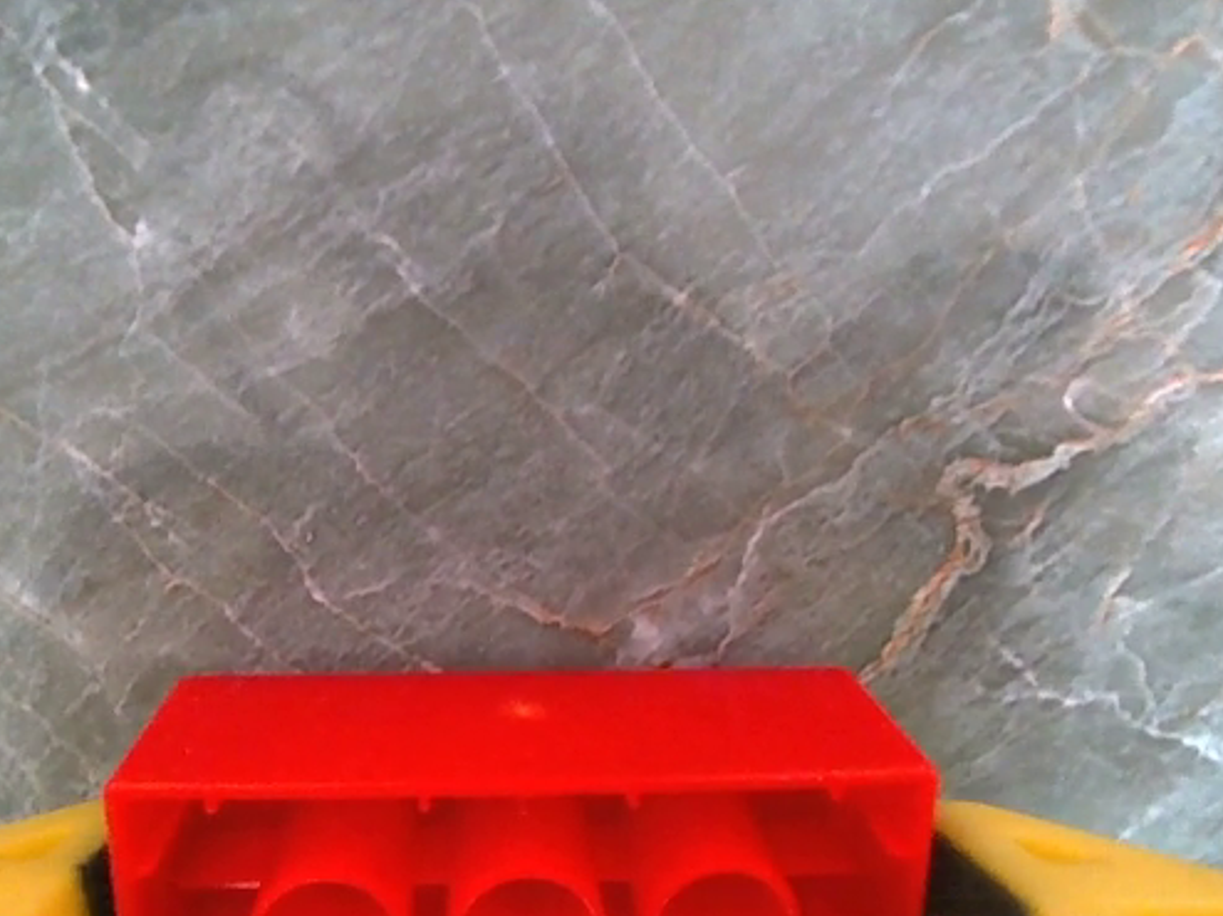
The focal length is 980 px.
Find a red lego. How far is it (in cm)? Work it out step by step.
Pixel: (521, 872)
Endpoints: (115, 872), (924, 872)
Size in pixels = 924 − 115 = 809 px
Physical size ≈ 6.4 cm
Depth = focal length × physical size / size in pixels = 980 × 6.4 / 809 = 7.8 cm
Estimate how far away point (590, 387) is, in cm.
9.0
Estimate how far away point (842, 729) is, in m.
0.082
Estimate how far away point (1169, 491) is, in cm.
9.5
